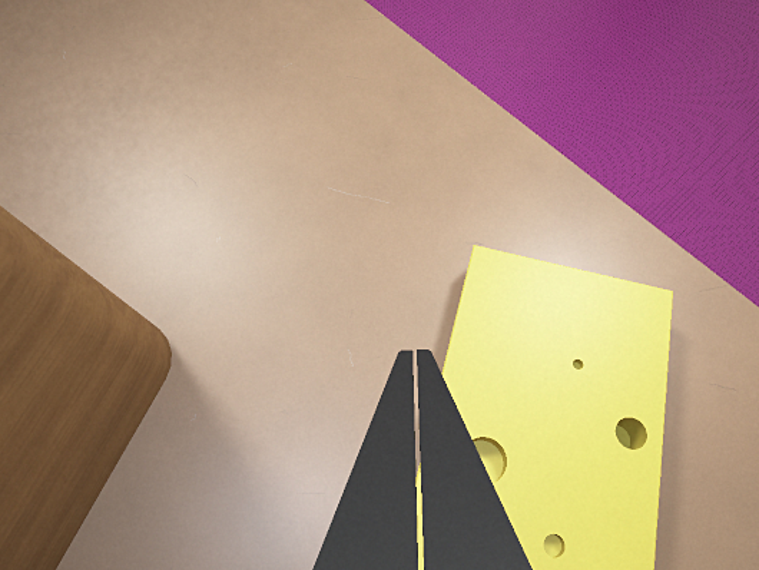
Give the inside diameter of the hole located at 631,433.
1 centimeter

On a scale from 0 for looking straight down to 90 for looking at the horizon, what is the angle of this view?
25°

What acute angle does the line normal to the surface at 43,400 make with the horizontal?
0°

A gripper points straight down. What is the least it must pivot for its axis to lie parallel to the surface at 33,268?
0°

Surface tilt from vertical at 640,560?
90°

